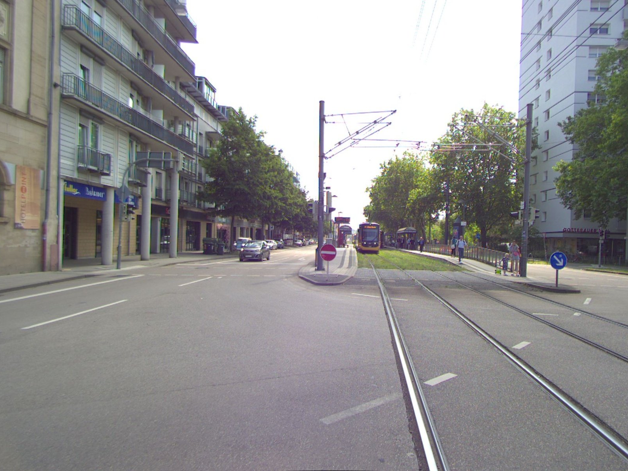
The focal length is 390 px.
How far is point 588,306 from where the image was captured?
8963 mm

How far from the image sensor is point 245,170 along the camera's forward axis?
36.5 m

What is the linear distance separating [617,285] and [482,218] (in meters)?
42.9

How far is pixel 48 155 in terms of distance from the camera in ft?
53.1

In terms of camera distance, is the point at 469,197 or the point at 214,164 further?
the point at 469,197

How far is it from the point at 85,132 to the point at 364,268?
14657 millimetres

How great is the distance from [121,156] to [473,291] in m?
19.2

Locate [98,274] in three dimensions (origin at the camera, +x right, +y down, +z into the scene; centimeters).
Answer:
(-883, 153, 1639)

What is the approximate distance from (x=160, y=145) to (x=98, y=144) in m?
5.33

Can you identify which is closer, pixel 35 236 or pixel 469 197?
pixel 35 236

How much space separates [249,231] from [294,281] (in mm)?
51668

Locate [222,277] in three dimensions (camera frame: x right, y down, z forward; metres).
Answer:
(-3.57, 1.59, 15.37)

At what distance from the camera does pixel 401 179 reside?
7194 cm

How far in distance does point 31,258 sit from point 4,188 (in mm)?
2726

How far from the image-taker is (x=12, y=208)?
1451 centimetres

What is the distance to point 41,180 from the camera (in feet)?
51.6

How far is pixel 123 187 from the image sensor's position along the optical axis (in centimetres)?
1918

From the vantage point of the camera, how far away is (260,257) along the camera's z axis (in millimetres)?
27670

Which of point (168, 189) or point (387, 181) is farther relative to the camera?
point (387, 181)

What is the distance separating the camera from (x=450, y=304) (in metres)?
9.00

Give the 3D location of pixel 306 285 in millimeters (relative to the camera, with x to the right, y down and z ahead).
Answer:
(-218, 1597, 12713)

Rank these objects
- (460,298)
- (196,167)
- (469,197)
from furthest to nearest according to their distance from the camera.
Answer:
(469,197) → (196,167) → (460,298)

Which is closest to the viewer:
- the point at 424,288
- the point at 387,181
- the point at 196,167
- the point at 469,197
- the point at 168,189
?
the point at 424,288
